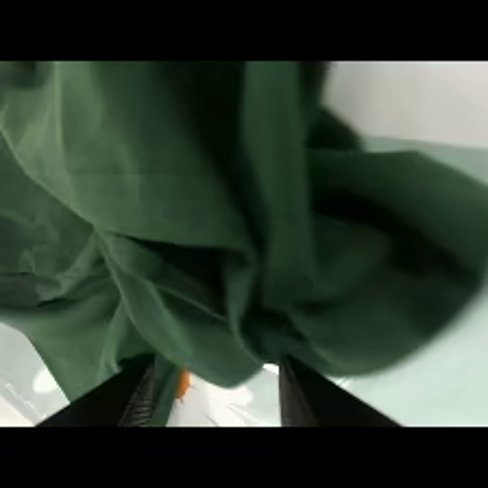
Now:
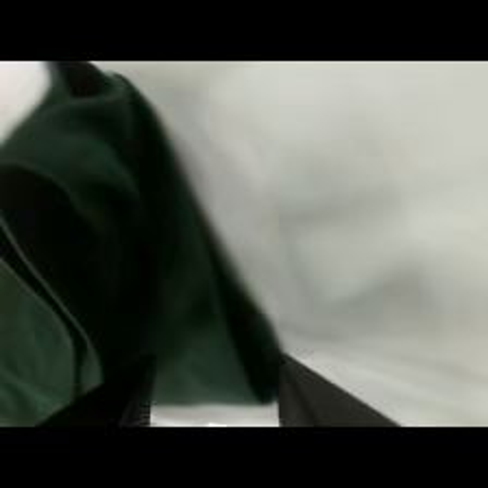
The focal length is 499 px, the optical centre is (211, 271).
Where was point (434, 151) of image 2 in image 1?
out of view
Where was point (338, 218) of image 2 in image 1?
out of view
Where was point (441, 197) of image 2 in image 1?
out of view
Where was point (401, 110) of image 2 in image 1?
out of view
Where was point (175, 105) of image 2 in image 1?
out of view
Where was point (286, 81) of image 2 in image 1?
out of view
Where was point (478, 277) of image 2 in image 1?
out of view
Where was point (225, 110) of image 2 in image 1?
out of view
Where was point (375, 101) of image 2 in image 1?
out of view
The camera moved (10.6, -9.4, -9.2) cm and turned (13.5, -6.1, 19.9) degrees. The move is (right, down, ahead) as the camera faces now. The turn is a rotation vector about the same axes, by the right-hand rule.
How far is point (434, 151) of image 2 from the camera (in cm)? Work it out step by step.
Match in image 1: out of view, so can't triangulate
Estimated depth ≈ 11.6 cm
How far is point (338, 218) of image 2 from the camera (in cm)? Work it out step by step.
Match in image 1: out of view, so can't triangulate
Estimated depth ≈ 13.7 cm
